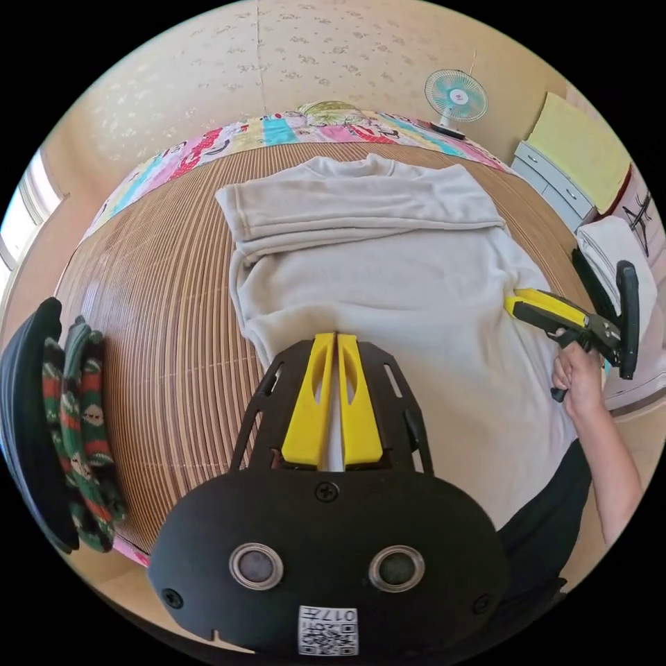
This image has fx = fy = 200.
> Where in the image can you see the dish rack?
dish rack not visible
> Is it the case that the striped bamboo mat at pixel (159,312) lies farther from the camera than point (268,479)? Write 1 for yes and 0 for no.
1
